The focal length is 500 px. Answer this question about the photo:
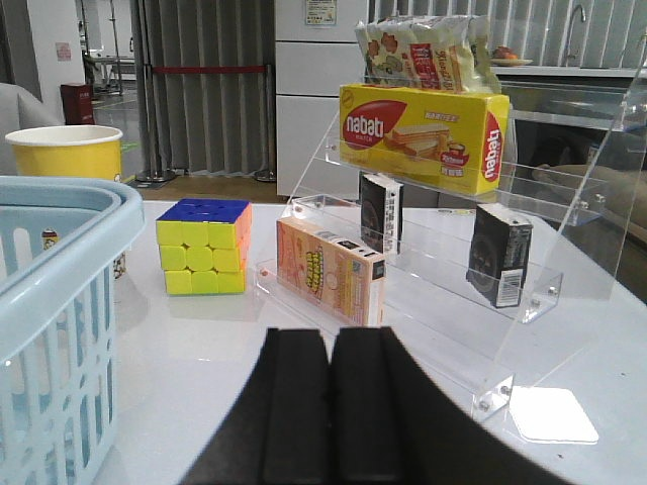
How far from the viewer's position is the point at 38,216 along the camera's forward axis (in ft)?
1.104

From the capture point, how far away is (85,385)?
292 millimetres

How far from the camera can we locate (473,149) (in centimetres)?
46.1

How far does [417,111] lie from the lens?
1.638 ft

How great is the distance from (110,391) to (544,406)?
335mm

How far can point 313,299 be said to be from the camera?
0.549 m

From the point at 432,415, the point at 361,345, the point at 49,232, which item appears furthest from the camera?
the point at 49,232

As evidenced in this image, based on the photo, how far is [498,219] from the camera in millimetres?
397

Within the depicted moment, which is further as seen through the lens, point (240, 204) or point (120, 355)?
point (240, 204)

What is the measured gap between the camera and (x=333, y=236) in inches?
20.55

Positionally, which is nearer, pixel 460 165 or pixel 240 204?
pixel 460 165

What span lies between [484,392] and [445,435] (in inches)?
14.98

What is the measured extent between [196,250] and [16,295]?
37.6 centimetres

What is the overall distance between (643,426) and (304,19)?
3.129m

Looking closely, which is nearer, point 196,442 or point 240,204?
point 196,442

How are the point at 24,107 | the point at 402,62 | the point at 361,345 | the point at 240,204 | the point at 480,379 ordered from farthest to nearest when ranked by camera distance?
the point at 24,107
the point at 240,204
the point at 402,62
the point at 480,379
the point at 361,345

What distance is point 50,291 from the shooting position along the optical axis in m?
0.204

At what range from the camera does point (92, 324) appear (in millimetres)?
289

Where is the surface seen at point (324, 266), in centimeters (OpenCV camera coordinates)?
(0.4, 3.7, 52.1)

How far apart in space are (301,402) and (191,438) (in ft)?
1.055

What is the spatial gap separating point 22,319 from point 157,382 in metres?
0.266

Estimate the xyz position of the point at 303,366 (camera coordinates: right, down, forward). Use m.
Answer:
(-0.003, 0.026, 0.097)

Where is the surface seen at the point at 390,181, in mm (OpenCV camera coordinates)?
(71, -50, 502)
